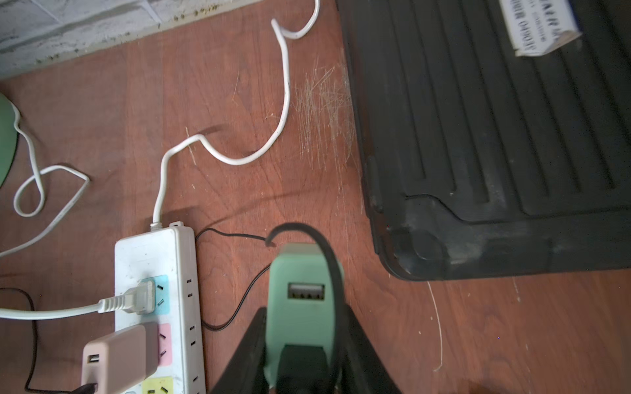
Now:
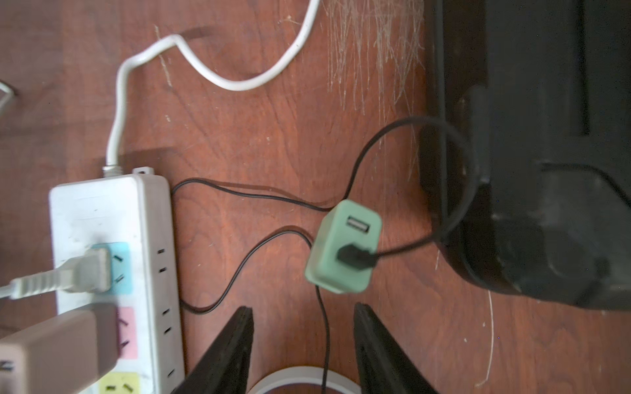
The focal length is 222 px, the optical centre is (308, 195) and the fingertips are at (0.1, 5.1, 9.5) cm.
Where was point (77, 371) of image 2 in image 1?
[134, 367]
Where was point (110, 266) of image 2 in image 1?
[155, 293]
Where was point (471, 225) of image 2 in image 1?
[383, 236]
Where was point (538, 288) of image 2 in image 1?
[417, 269]
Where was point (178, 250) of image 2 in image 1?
[200, 281]
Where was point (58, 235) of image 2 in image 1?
[119, 275]
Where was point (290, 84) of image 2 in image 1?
[275, 156]
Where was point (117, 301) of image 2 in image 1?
[158, 320]
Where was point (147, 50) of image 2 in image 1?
[180, 144]
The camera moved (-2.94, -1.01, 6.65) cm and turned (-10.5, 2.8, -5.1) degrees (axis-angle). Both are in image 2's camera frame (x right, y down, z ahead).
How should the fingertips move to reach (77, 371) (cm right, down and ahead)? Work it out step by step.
In image 1: (134, 367)
Lens distortion: small
With the camera's turn undone = (134, 367) rotated by (10.5, -2.8, 5.1) degrees = (124, 300)
Shift in y = 300 − 371 = -71 px
Pixels from centre = 300 − 195 = 105 px
Depth = (focal length × move down − pixels from centre × move ahead) / shift = (222 × (-1.01) − 105 × 6.65) / (-71) = (-224.22 − 698.25) / (-71) = -922.47 / (-71) = 13.0 cm
Right of the camera ≈ -13.6 cm
Down from the camera ≈ 9.7 cm
From the fingertips = (right, down, depth) − fingertips = (-13.6, 9.7, 13.0) − (0.1, 5.1, 9.5) = (-13.7, 4.6, 3.5) cm
Would closing now pinch that exact spot? no
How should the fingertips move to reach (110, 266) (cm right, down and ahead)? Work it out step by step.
In image 1: (155, 293)
Lens distortion: small
With the camera's turn undone = (155, 293) rotated by (10.5, -2.8, 5.1) degrees = (141, 236)
Shift in x = 141 − 110 = 31 px
Pixels from centre = 141 − 308 = -167 px
Depth = (focal length × move right − pixels from centre × move ahead) / shift = (222 × (-2.94) − (-167) × 6.65) / 31 = (-652.68 − (-1110.55)) / 31 = 457.87 / 31 = 14.8 cm
Right of the camera ≈ -13.2 cm
Down from the camera ≈ 4.4 cm
From the fingertips = (right, down, depth) − fingertips = (-13.2, 4.4, 14.8) − (0.1, 5.1, 9.5) = (-13.3, -0.7, 5.3) cm
Would closing now pinch that exact spot? no
